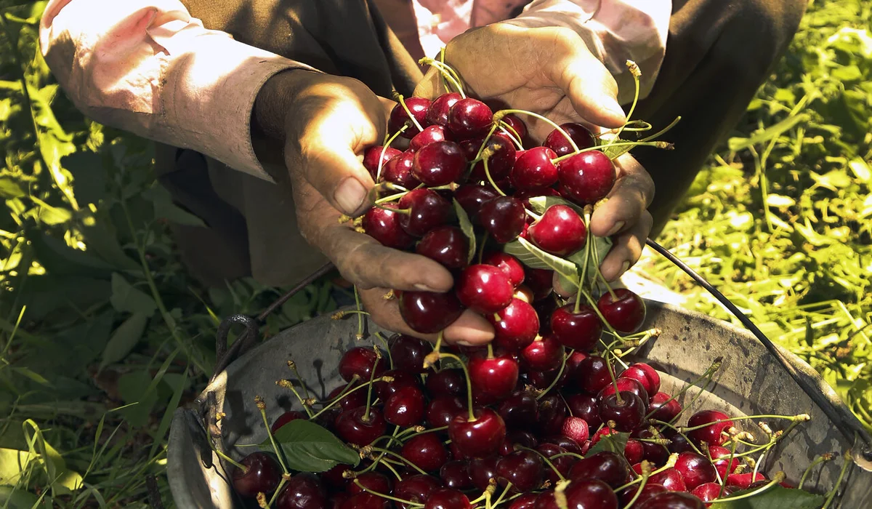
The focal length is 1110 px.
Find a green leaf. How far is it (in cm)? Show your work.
Location: (311, 447)
Endpoints: (267, 438), (359, 459)
Apparent span = sqrt((359 - 267)^2 + (459 - 438)^2) = 94 px
Actual span: about 4.1 cm
Distance = focal length * actual span / apparent span = 1110 * 4.1 / 94 = 48.4 cm
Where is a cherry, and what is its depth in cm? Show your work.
Location: (429, 310)
Endpoints: (400, 310), (462, 311)
Apparent span = sqrt((462 - 400)^2 + (311 - 310)^2) = 62 px
Actual span: about 2.5 cm
Distance = focal length * actual span / apparent span = 1110 * 2.5 / 62 = 44.8 cm
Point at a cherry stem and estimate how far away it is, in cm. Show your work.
Location: (467, 384)
Endpoints: (453, 353), (476, 420)
Apparent span = sqrt((476 - 453)^2 + (420 - 353)^2) = 71 px
Actual span: about 2.8 cm
Distance = focal length * actual span / apparent span = 1110 * 2.8 / 71 = 43.8 cm
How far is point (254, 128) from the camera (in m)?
0.575
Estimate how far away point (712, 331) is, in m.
0.526
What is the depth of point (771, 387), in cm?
50.8
